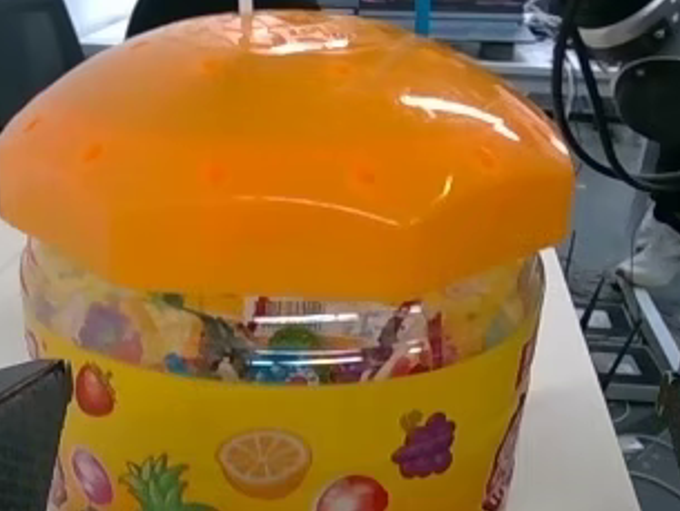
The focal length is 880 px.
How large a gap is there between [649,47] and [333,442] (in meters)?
0.350

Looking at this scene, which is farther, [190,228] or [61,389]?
[190,228]

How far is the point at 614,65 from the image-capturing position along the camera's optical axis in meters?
0.467

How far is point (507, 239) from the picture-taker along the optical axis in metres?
0.176

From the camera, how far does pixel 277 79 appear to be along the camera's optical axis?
0.590 feet

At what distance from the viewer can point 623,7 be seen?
436 mm

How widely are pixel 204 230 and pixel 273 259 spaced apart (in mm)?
14

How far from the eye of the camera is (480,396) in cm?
18.4

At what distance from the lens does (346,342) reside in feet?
0.551

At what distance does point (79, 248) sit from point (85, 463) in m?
0.049

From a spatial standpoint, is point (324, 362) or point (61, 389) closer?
point (61, 389)

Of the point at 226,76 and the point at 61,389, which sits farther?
the point at 226,76

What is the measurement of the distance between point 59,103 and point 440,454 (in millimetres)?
109

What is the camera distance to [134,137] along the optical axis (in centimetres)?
17.0

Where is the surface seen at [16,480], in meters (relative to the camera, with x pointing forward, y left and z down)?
(0.081, 0.031, 0.021)

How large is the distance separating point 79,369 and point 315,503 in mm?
56

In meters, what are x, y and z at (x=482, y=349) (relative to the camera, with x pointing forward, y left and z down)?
(0.179, -0.029, 0.019)

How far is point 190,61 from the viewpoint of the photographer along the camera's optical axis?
0.185 meters

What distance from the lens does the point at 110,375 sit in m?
0.174

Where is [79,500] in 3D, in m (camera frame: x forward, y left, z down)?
(0.194, 0.060, 0.056)
